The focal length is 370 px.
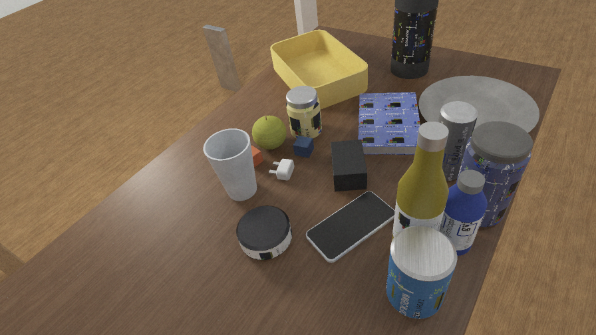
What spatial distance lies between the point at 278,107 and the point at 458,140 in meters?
0.415

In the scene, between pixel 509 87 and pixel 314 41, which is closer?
pixel 509 87

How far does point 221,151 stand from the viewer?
2.100 feet

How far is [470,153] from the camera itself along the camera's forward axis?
1.616ft

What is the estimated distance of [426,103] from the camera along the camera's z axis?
76.9cm

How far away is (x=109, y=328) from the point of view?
52.1 centimetres

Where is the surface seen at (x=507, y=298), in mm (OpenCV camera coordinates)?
(679, 427, 1195)

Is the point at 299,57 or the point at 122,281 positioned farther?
the point at 299,57

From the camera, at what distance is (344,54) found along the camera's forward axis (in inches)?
35.31

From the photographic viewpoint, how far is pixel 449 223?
493 mm

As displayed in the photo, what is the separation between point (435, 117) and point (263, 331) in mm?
515

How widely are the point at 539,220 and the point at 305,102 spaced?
1.176 m

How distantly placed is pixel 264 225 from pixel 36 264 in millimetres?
393

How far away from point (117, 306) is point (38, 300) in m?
0.135

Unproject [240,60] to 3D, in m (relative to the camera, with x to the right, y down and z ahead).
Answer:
(-0.394, -0.736, 2.522)

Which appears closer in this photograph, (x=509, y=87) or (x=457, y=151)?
(x=457, y=151)

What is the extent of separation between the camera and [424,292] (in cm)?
42.3

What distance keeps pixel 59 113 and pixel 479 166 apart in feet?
8.360

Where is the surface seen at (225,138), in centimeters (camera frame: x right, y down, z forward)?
(-12.5, -5.0, 63.1)

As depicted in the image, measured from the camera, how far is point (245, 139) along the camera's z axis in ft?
2.034

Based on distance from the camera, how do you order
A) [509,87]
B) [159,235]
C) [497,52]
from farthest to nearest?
1. [497,52]
2. [509,87]
3. [159,235]

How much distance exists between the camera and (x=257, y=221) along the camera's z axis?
578 mm

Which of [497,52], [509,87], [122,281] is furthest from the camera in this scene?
[497,52]
